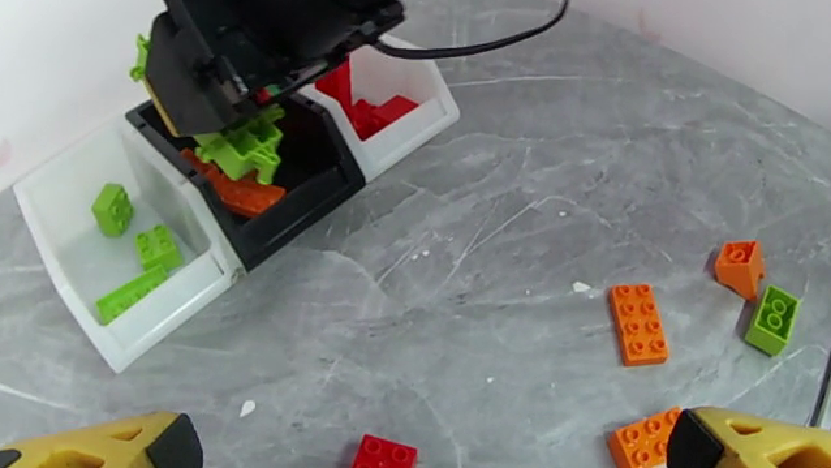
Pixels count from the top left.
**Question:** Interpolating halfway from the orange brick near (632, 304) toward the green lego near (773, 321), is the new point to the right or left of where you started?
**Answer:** Right

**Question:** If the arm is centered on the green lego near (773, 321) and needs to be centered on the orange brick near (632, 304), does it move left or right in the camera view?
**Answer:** Left

